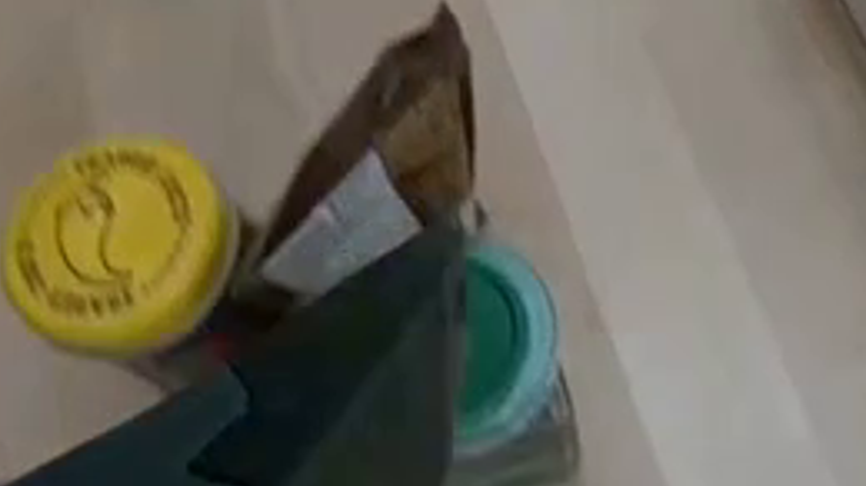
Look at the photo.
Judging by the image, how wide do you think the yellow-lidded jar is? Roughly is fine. 49 millimeters
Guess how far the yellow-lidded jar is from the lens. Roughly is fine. 232 millimeters
